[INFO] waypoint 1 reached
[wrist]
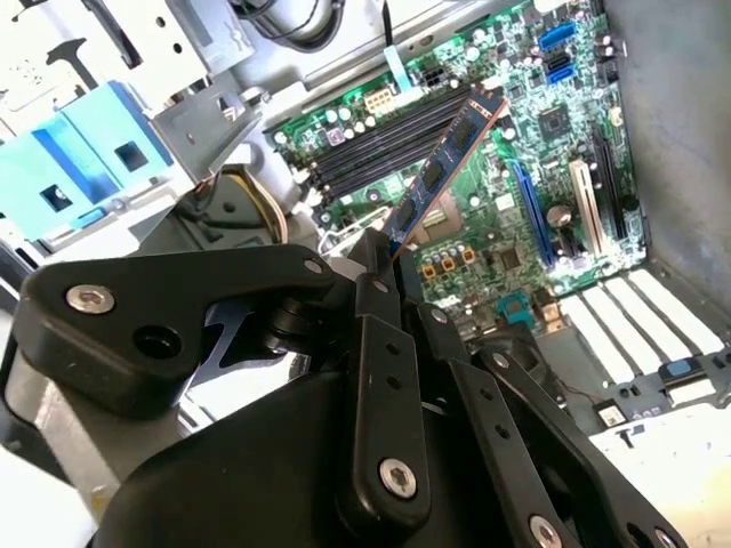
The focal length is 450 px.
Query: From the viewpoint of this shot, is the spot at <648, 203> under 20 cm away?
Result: no
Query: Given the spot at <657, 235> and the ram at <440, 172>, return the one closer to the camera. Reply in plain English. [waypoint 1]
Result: Of the spot at <657, 235> and the ram at <440, 172>, the one in front from the camera's view is the ram at <440, 172>.
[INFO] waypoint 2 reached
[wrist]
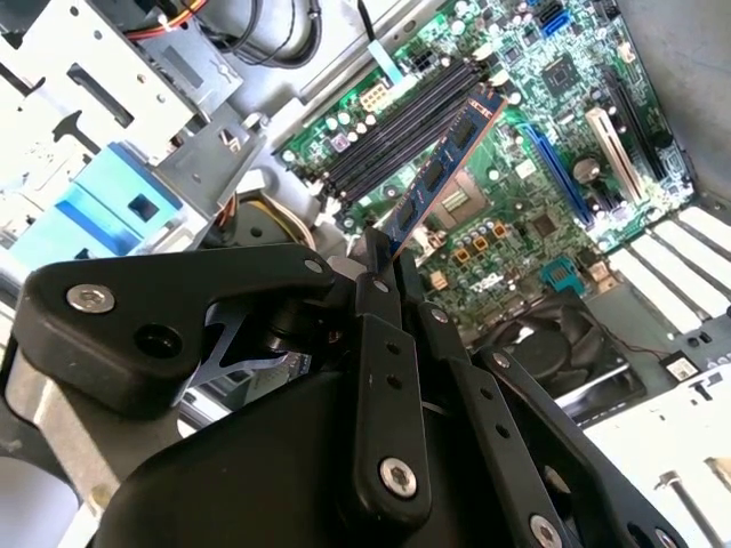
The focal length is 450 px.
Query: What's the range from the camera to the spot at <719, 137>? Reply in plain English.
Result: Judging by eye, the spot at <719, 137> is 29.5 cm from the camera.
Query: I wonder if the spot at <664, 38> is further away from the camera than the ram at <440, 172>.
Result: yes
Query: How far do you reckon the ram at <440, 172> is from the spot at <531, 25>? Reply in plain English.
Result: Between the ram at <440, 172> and the spot at <531, 25>, the distance is 22.2 cm.
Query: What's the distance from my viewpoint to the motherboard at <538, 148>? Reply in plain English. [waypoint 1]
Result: The motherboard at <538, 148> sits 34.6 cm from the camera.
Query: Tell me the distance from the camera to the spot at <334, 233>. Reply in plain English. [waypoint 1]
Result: Looking through the camera, the spot at <334, 233> is about 35.9 cm away.
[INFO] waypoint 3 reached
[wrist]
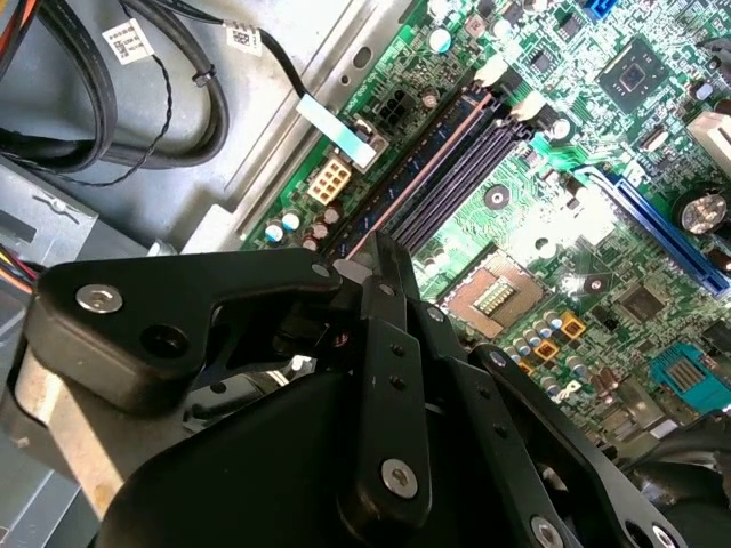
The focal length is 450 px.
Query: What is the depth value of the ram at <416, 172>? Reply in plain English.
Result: The image puts the ram at <416, 172> at a depth of 17.1 cm.
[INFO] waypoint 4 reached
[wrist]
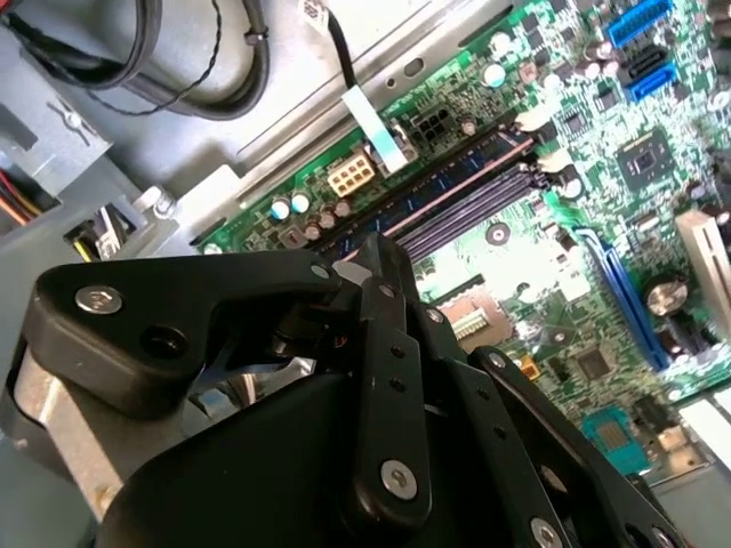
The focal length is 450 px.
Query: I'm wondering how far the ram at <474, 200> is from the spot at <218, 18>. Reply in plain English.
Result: From the spot at <218, 18> to the ram at <474, 200> it is 12.8 cm.
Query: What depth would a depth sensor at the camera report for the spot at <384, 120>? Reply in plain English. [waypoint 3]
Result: Along the camera's viewing axis, the spot at <384, 120> is 18.1 cm out.
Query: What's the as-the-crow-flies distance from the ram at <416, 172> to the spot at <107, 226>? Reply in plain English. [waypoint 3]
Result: The estimated distance from the spot at <107, 226> to the ram at <416, 172> is 15.0 cm.
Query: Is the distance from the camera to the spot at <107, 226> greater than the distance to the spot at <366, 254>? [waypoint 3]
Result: yes
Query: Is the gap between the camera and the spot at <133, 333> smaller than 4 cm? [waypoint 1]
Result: no
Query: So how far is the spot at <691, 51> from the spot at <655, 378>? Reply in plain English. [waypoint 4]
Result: Taking depth into account, the spot at <691, 51> and the spot at <655, 378> are 17.8 cm apart.
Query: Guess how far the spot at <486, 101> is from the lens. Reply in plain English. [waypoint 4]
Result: The distance between the lens and the spot at <486, 101> is 19.1 cm.
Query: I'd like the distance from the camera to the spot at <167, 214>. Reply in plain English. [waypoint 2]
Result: The depth of the spot at <167, 214> is 20.4 cm.
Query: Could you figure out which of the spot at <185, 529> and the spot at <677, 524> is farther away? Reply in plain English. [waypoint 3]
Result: Looking at the spot at <185, 529> and the spot at <677, 524>, the one further back is the spot at <677, 524>.
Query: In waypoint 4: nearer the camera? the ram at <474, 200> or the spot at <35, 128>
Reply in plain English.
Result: Comparing the ram at <474, 200> and the spot at <35, 128>, the smaller distance from the camera belongs to the spot at <35, 128>.
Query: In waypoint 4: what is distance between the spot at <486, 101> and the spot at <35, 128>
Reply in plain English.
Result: From the spot at <486, 101> to the spot at <35, 128> it is 16.9 cm.
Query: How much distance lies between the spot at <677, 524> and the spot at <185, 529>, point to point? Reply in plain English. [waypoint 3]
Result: The spot at <677, 524> and the spot at <185, 529> are 23.0 cm apart.
